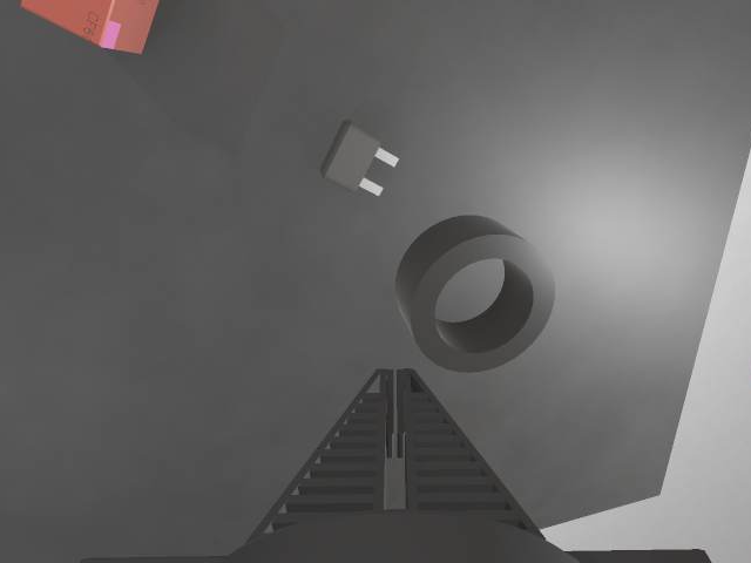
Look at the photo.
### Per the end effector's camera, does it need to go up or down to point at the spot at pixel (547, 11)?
up

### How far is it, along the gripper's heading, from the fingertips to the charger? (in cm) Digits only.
18.8

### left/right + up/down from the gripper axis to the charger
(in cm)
left: 2.5, up: 1.0

